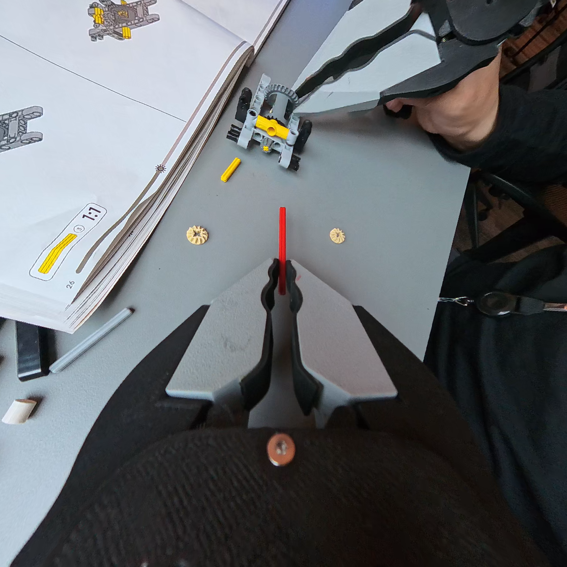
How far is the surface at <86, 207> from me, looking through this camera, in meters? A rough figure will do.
0.13 meters.
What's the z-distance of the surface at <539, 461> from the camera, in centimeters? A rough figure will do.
Roughly 20 centimeters.
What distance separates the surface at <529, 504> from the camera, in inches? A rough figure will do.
Its depth is about 8 inches.
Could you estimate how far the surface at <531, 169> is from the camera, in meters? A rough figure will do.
The camera is 0.30 meters from the surface at <531, 169>.
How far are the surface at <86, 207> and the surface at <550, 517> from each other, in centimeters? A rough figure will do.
Roughly 41 centimeters.
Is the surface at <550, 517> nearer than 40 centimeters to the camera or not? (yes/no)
Yes.
